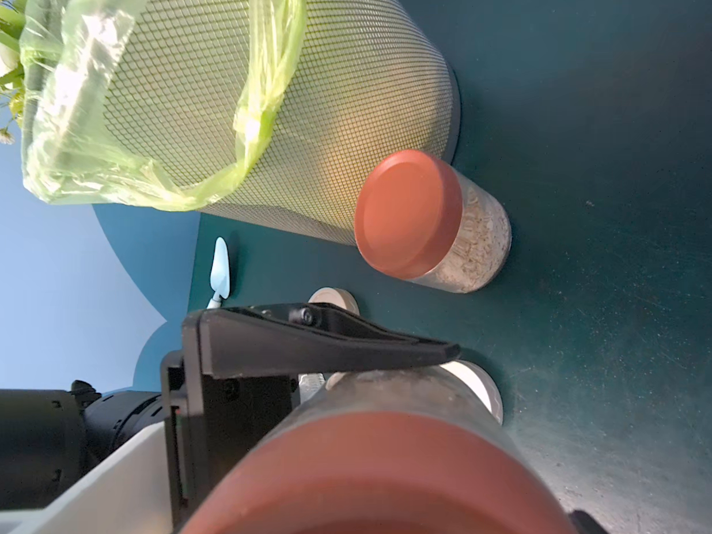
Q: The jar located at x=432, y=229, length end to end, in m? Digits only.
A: 0.123
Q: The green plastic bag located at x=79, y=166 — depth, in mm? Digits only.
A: 200
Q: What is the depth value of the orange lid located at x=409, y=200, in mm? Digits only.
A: 261
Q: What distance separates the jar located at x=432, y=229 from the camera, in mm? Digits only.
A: 247
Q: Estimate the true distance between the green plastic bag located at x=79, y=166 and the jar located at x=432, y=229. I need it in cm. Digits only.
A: 19.6
